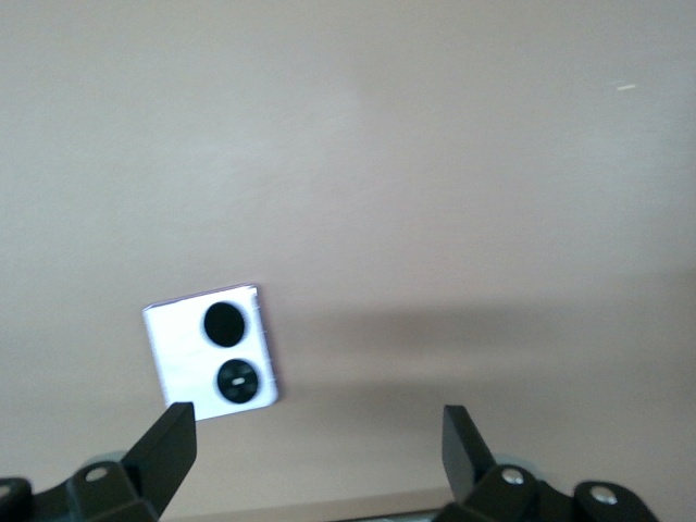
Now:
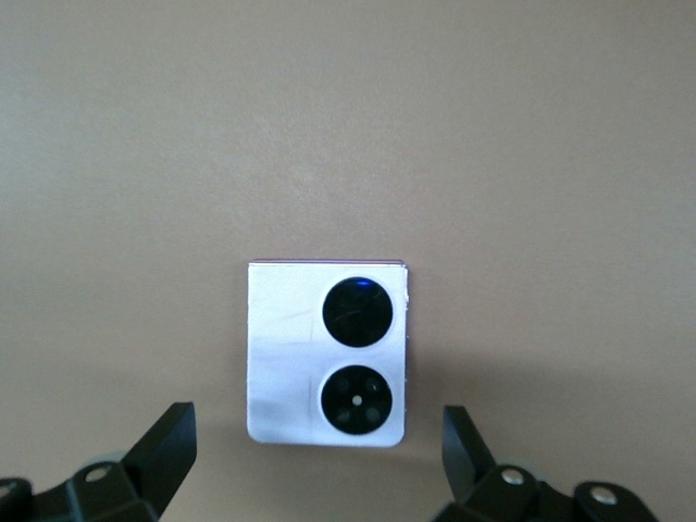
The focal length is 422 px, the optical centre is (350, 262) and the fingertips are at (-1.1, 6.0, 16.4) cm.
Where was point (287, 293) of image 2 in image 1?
[176, 322]
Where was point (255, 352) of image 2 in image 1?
[165, 366]
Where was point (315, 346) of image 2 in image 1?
[203, 353]
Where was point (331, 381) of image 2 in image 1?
[219, 373]
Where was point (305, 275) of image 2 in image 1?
[185, 308]
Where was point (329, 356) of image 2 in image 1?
[214, 357]
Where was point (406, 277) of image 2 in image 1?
[254, 292]
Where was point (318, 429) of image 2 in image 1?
[219, 405]
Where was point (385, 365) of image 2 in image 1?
[250, 354]
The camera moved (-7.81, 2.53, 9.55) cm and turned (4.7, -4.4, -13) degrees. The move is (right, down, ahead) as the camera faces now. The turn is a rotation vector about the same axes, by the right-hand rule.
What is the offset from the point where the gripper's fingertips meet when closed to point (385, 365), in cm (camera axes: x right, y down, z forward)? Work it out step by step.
In image 1: (250, 354)
Lens distortion: small
Corrected for the turn = (250, 354) rotated by (-4.7, 4.4, 13) degrees = (260, 367)
Disparity in x = 260 - 385 = -125 px
Pixels from centre = 260 - 350 = -90 px
Depth = (focal length * move right - pixels from centre * move ahead) / disparity = (422 * (-7.81) - (-90) * 9.55) / (-125) = (-3295.82 - (-859.5)) / (-125) = -2436.32 / (-125) = 19.5 cm
Right of the camera = (x - centre x) * depth / focal length = (385 - 350) * 19.5 / 422 = 1.6 cm
Down from the camera = (y - centre y) * depth / focal length = (365 - 262) * 19.5 / 422 = 4.8 cm
From the fingertips = (right, down, depth) - fingertips = (1.6, 4.8, 19.5) - (-1.1, 6.0, 16.4) = (2.7, -1.2, 3.1) cm
Between the fingers? no
